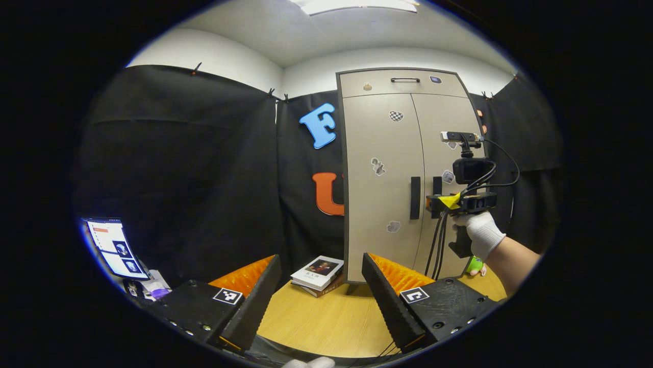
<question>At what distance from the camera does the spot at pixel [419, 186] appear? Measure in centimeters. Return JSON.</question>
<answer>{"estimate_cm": 43.6}</answer>
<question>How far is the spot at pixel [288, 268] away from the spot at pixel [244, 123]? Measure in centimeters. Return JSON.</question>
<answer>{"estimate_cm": 117.2}</answer>
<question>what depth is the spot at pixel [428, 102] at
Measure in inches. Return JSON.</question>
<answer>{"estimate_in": 16.3}</answer>
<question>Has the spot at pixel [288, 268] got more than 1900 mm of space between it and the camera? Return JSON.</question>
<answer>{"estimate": false}</answer>
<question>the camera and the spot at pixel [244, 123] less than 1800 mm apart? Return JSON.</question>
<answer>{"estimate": true}</answer>
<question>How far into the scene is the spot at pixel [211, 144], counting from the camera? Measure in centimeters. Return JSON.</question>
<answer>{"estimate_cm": 65.8}</answer>
